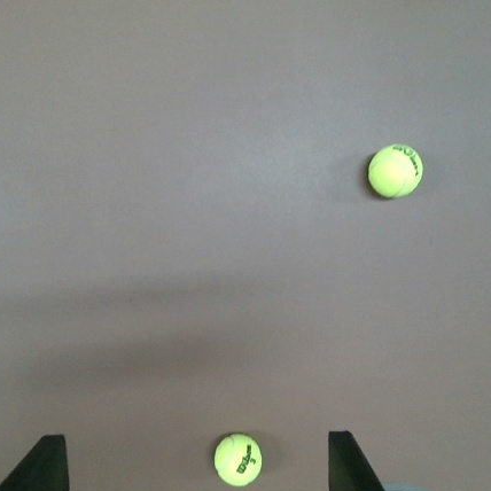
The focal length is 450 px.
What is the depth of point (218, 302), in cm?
64.3
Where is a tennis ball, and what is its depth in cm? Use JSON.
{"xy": [397, 166], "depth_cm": 55.2}
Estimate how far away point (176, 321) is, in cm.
64.8
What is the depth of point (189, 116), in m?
0.606
